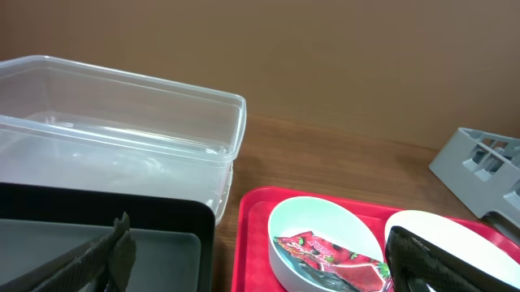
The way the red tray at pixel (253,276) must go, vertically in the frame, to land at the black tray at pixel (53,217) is up.
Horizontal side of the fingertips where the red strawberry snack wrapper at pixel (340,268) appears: right
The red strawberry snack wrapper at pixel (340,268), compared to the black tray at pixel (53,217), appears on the right side in the image.
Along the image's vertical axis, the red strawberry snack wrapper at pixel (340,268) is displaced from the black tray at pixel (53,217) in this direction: down.
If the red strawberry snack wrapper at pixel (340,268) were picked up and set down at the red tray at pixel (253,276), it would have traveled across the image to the left.
